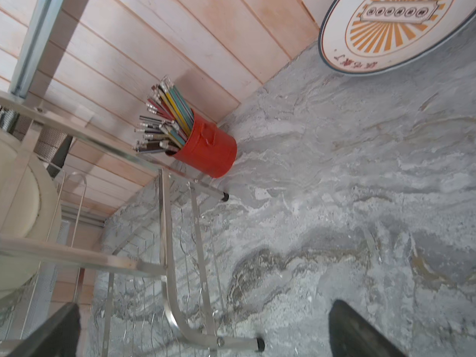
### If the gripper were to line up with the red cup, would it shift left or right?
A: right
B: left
A

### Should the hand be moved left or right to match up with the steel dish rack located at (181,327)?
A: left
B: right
A

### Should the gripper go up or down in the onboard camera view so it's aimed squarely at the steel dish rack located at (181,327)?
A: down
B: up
A

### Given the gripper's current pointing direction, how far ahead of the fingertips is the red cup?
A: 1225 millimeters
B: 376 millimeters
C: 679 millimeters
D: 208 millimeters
B

